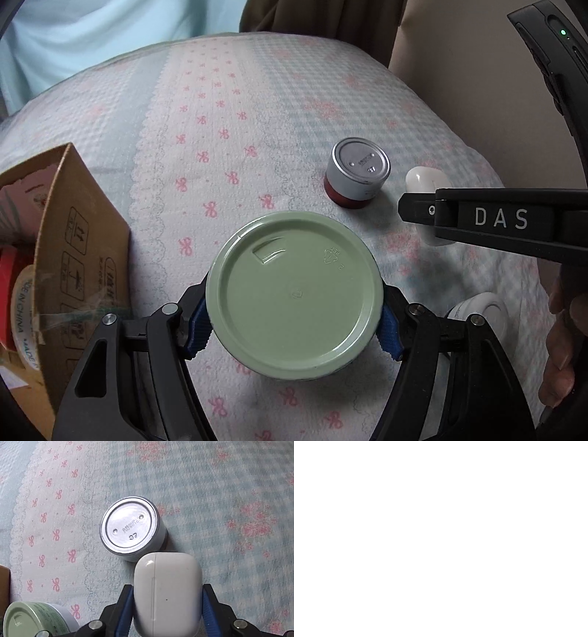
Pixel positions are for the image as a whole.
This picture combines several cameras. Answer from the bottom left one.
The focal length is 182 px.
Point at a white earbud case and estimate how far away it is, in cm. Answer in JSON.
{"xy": [167, 599], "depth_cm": 9.9}
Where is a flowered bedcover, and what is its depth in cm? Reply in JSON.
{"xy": [254, 489], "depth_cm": 17.8}
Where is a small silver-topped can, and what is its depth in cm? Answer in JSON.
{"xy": [131, 529], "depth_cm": 14.3}
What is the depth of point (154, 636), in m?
0.098
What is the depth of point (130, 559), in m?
0.148
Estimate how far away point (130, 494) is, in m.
0.197
